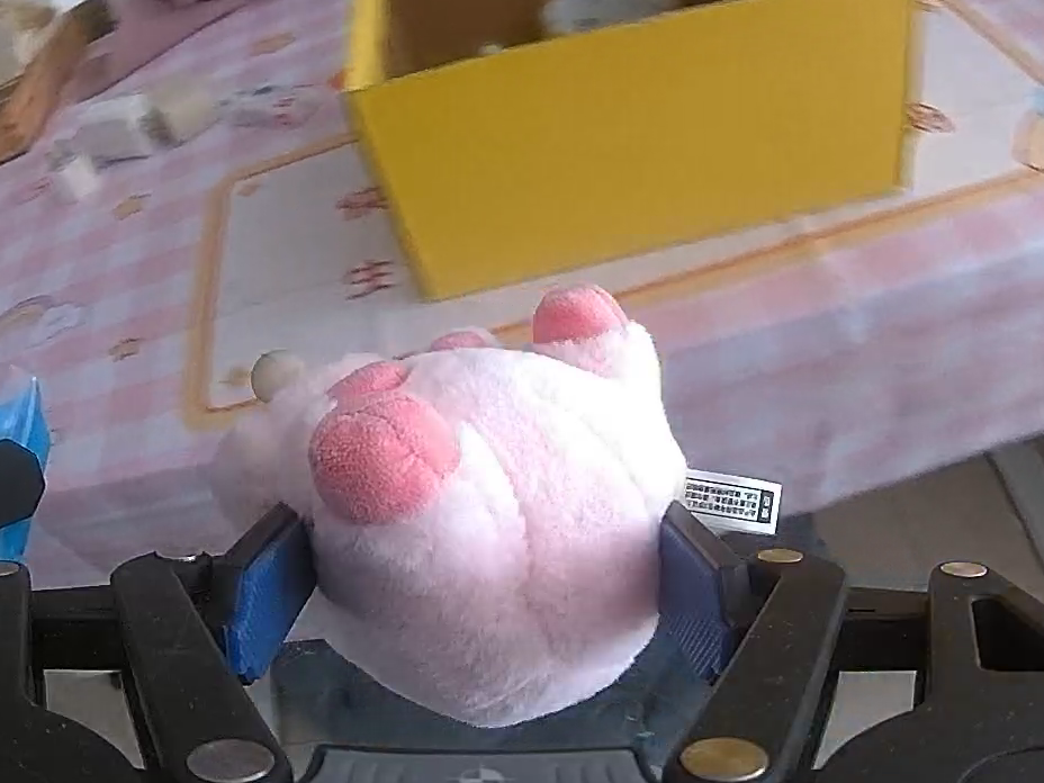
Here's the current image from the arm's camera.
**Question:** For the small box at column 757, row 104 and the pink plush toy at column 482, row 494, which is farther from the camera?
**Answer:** The small box is farther.

